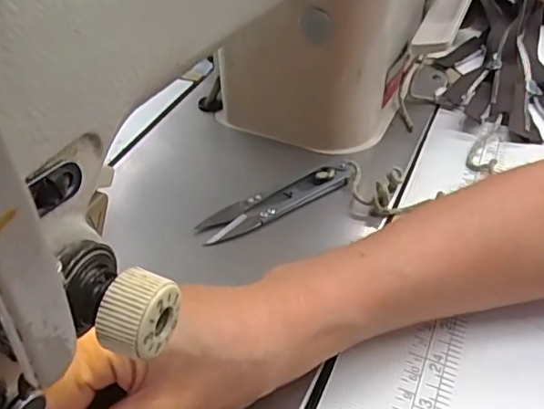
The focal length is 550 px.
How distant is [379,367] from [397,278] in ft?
0.17

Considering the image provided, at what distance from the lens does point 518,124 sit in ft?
1.27

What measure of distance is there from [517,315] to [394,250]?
86mm

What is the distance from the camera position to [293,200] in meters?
0.33

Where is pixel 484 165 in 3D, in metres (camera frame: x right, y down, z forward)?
(0.139, -0.025, 0.359)

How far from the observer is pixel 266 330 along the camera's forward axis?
0.696 ft

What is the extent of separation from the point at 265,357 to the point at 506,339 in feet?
0.43

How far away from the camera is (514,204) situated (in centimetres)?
25.4

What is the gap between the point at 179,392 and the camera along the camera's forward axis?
20.2 cm

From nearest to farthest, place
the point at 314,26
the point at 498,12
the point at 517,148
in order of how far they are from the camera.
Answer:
the point at 314,26, the point at 517,148, the point at 498,12

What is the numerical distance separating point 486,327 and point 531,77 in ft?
0.77

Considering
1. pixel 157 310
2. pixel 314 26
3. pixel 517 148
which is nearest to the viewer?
pixel 157 310

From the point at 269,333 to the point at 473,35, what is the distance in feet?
1.26

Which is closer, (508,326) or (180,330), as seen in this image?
(180,330)

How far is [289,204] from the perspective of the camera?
329 millimetres

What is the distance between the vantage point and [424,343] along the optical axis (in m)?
0.26

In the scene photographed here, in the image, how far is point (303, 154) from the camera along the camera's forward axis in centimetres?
36.8

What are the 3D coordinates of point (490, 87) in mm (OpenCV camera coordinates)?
(169, -90, 423)

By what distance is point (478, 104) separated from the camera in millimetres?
403

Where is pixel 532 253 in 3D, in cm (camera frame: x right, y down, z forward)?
(12.0, 2.2, 25.1)

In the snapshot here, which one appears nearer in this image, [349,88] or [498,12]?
[349,88]

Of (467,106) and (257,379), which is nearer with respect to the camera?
(257,379)

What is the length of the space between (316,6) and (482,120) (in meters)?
0.16
